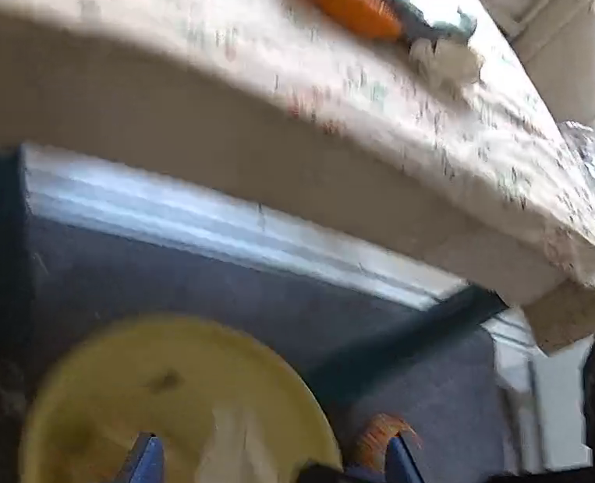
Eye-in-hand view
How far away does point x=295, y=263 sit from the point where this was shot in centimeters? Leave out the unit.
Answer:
74
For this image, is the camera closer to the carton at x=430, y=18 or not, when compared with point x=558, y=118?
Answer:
yes
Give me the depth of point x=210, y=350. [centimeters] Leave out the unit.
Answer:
35
